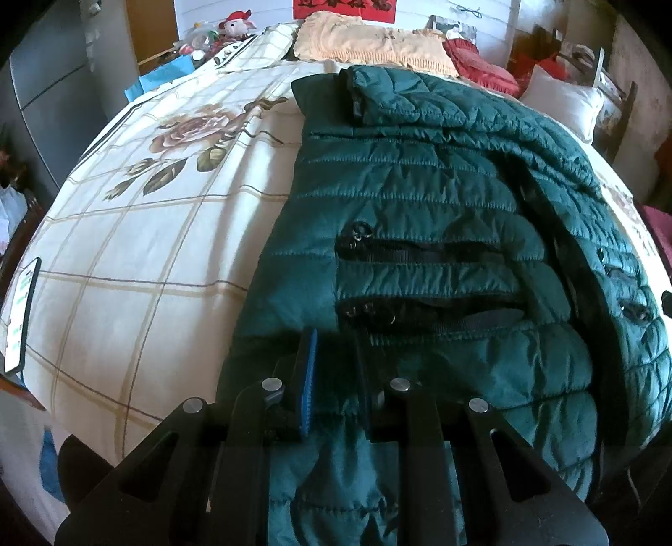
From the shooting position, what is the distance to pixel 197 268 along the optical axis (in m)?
0.174

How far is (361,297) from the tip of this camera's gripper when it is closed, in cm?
2.8

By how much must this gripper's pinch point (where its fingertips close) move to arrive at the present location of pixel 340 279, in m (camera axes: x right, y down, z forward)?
(0.005, -0.032, 0.009)

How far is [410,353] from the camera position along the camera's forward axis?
4.44 inches

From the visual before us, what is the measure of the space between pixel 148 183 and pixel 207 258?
17.2cm

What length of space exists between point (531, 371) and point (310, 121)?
27.3 centimetres

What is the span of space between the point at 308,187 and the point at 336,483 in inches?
7.11

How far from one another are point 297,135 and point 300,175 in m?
0.123

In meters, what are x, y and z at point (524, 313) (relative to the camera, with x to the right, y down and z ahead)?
(0.107, 0.022, 0.114)

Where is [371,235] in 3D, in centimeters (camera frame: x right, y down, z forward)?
(2.4, -2.4, 15.6)

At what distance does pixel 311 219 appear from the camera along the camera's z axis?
162mm

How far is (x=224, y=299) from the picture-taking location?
0.518 feet

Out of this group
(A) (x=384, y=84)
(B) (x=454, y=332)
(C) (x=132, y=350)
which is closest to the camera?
(B) (x=454, y=332)

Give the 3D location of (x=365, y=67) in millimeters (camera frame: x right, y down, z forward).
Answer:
(36, -228, 216)

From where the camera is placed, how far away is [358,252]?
0.149 metres

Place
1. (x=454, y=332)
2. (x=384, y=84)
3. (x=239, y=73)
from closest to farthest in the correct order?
(x=454, y=332) → (x=384, y=84) → (x=239, y=73)

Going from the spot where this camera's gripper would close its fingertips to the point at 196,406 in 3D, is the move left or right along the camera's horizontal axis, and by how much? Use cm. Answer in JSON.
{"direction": "left", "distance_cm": 4.3}

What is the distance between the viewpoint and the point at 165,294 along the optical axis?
0.529 feet

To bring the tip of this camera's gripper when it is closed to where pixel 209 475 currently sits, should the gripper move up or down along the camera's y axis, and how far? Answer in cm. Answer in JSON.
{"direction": "down", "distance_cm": 2.1}

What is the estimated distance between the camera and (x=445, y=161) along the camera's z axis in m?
0.200

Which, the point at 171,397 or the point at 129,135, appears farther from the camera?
the point at 129,135

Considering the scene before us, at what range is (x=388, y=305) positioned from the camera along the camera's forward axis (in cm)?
13.1

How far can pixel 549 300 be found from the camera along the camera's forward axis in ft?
0.378

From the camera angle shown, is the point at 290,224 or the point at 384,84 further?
the point at 384,84

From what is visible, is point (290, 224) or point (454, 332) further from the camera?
point (290, 224)

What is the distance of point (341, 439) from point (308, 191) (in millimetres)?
156

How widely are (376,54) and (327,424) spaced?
109.9cm
